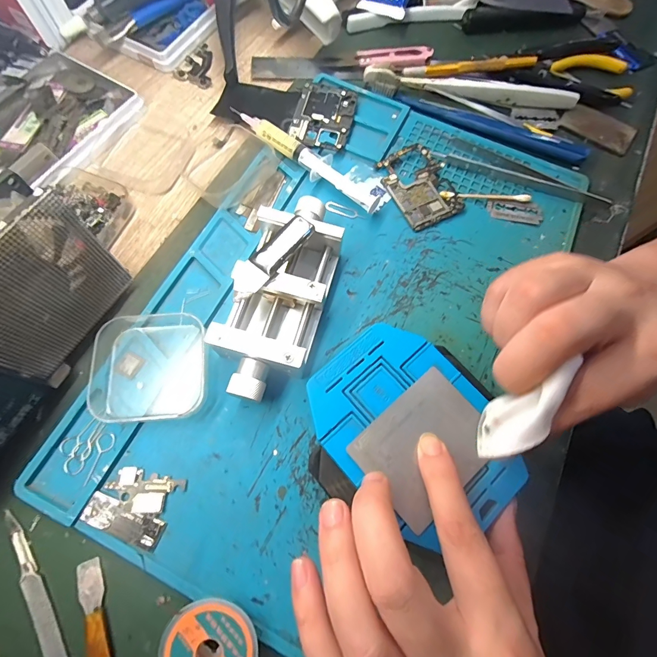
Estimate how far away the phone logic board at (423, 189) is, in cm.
27.1
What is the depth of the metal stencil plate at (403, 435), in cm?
18.9
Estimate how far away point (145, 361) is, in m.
0.20
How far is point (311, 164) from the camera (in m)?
0.26
